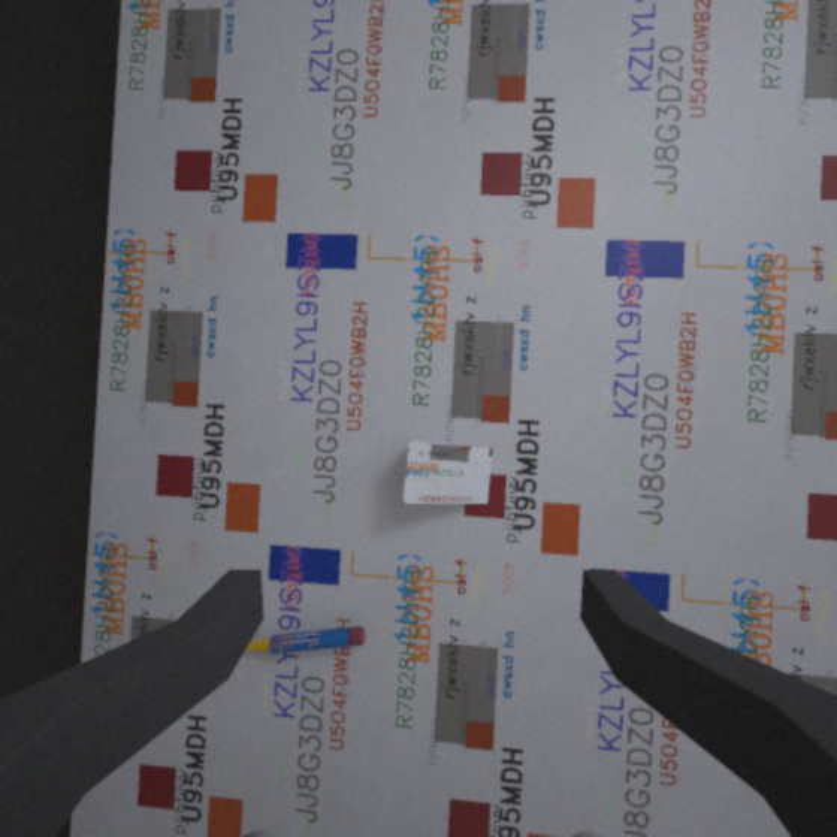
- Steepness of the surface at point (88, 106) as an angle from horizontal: 90 deg
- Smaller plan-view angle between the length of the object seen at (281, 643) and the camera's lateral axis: 7 deg
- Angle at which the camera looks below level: 86 deg
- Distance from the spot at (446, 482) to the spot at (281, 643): 17 centimetres
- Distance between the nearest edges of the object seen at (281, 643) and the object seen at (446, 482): 10 centimetres
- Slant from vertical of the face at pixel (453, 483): 60 deg
